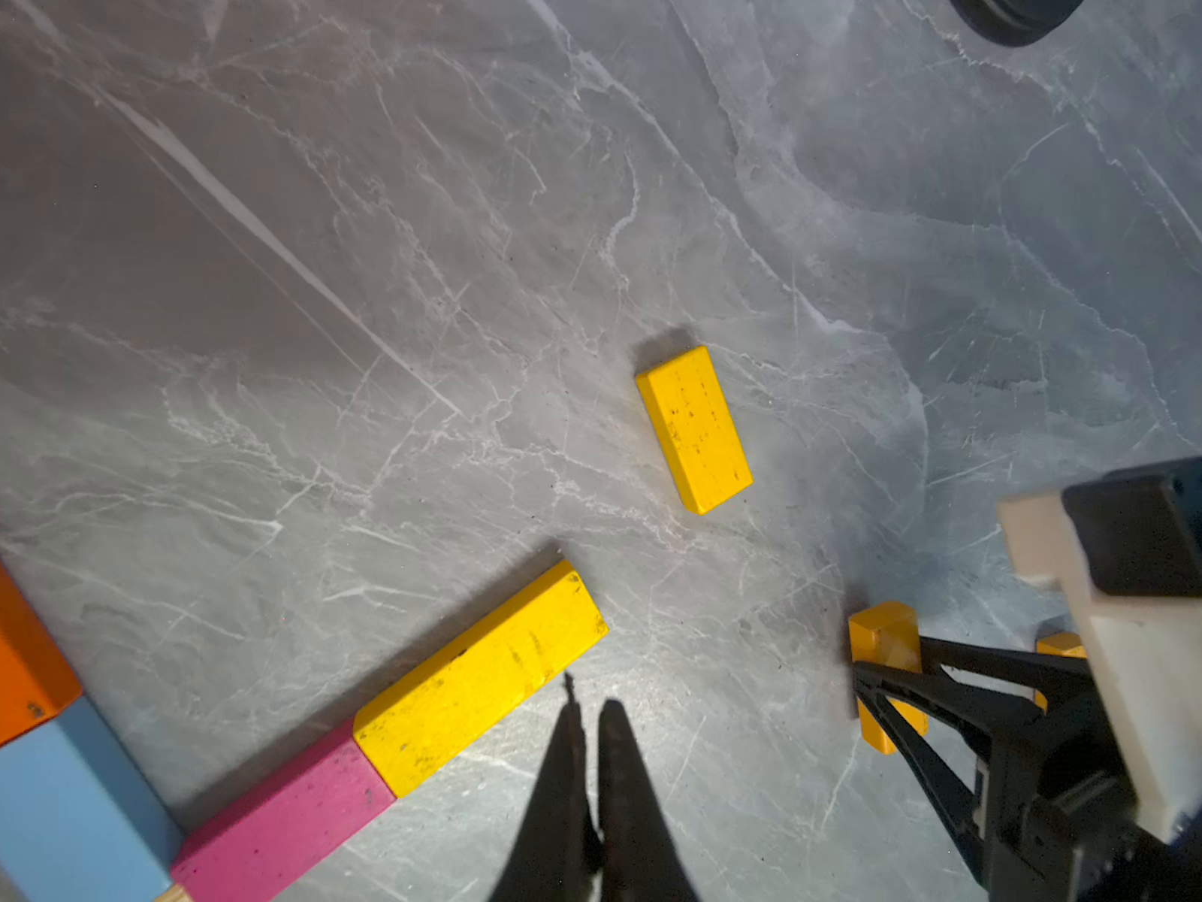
Before I pick it up, is the yellow block at (508, 655) wider than 0.6 inches? -> Yes.
Looking at this photo, what's the depth of the yellow block at (508, 655)? -> Depth: 7.3 inches.
Range to the yellow brick at (884, 628)? -> That's 9.4 inches.
